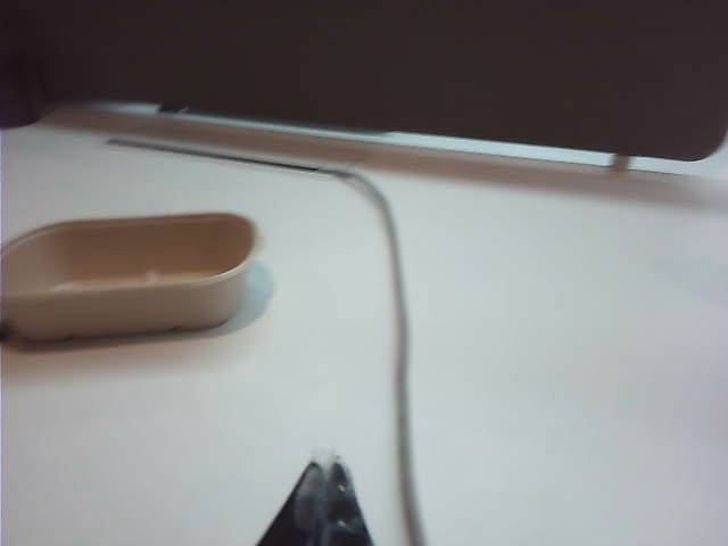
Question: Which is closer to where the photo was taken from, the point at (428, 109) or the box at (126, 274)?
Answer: box at (126, 274)

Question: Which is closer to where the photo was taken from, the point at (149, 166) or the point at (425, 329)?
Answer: point at (425, 329)

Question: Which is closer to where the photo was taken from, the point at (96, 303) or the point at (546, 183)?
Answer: point at (96, 303)

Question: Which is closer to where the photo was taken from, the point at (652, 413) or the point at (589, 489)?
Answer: point at (589, 489)

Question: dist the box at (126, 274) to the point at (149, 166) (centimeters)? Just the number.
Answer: 28.8

